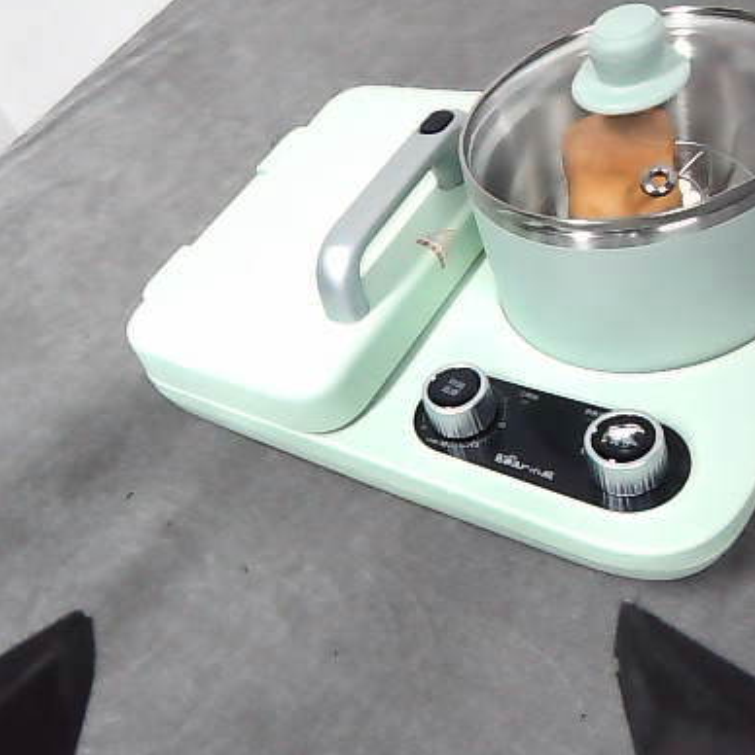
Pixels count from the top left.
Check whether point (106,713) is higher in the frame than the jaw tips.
No.
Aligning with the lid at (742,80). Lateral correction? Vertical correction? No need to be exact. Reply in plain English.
Roughly 7 inches to the right and 3 inches up.
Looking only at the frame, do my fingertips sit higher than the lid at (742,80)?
No.
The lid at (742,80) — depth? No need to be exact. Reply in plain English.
The lid at (742,80) sits about 16 inches away.
